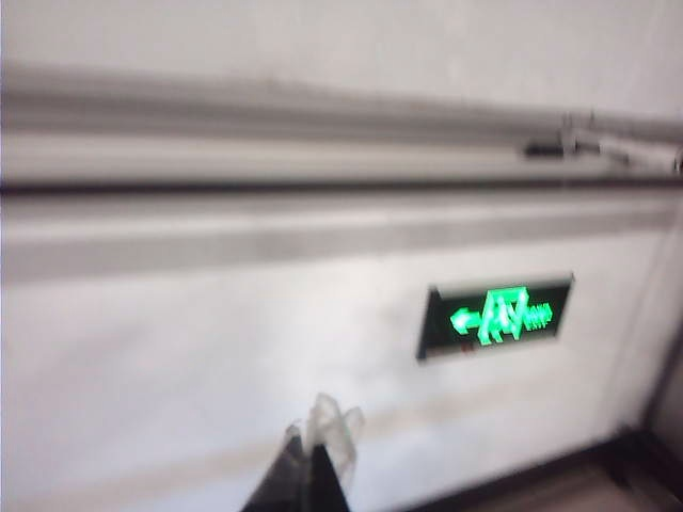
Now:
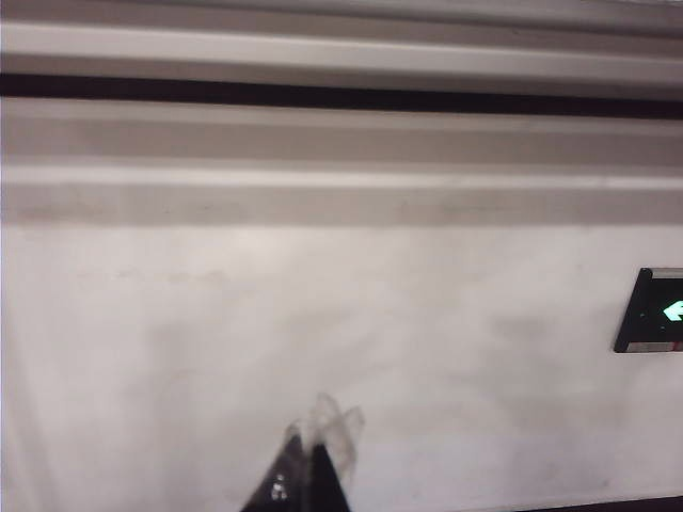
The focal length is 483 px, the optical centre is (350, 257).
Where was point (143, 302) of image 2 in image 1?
out of view
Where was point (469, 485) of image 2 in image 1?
hidden
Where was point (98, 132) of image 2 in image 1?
out of view
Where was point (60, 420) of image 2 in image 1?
out of view
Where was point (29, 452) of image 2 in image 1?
out of view
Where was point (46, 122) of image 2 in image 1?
out of view
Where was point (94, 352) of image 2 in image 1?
out of view
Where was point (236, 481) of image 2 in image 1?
out of view
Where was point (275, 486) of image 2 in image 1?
on the gripper
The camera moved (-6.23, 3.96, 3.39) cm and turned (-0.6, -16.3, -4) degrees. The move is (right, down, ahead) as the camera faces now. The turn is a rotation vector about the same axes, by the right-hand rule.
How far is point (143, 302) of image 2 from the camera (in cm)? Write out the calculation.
Match in image 1: out of view, so can't triangulate
Depth ≈ 54.0 cm
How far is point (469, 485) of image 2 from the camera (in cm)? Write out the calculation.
Match in image 1: hidden, so can't triangulate
Depth ≈ 78.2 cm
